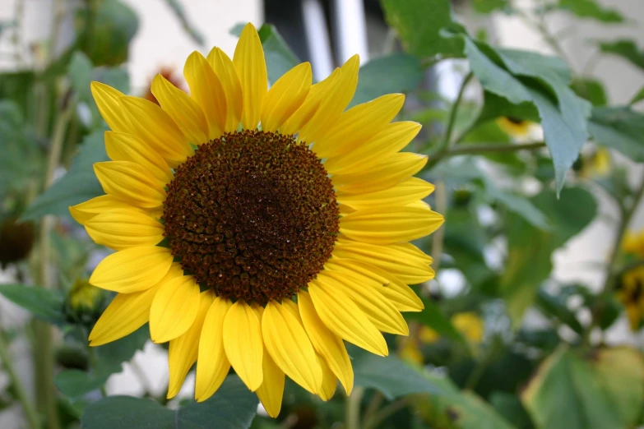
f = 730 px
1. Hey, how wide's the flower disc florets at 252,216 (centimeters)? No need to be exact. Digits only.
8
2. teleop here, will the sunflower at 257,224 fit between the pads at 10 cm open?
No.
3. Longest visible extent of the yellow petal at 187,347 (centimeters)? No need to be exact. Digits only.
5
